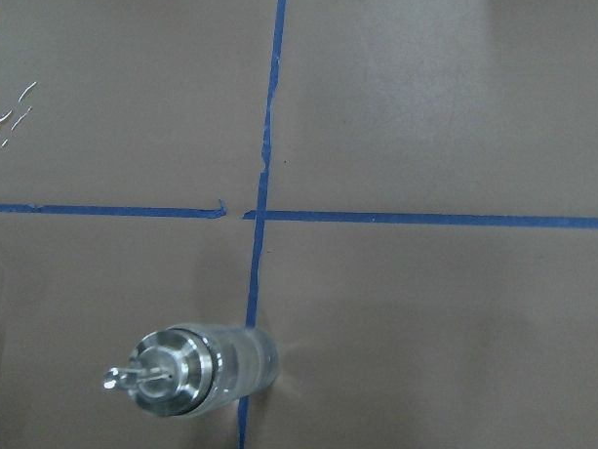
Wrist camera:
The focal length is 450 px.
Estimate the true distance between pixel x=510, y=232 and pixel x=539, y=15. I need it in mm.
226
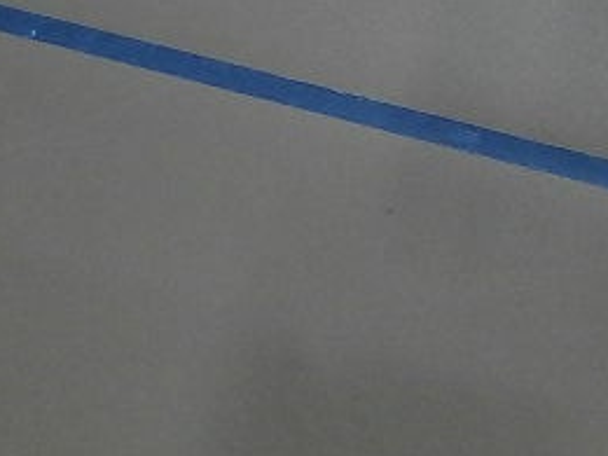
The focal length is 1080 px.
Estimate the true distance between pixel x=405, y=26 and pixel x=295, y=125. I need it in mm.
54
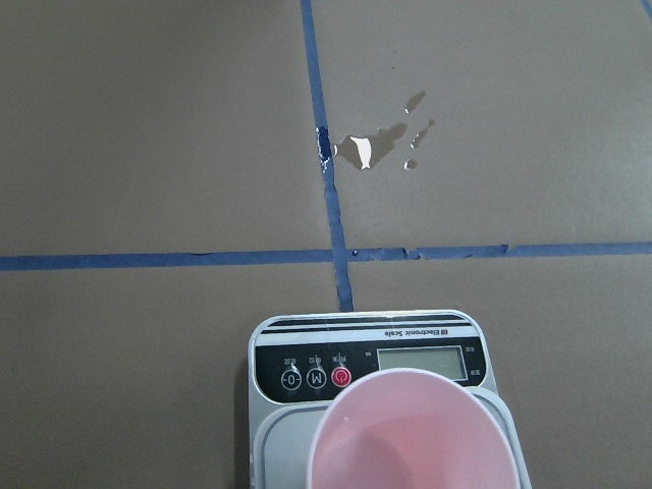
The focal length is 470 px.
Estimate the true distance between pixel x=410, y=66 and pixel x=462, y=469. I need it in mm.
345
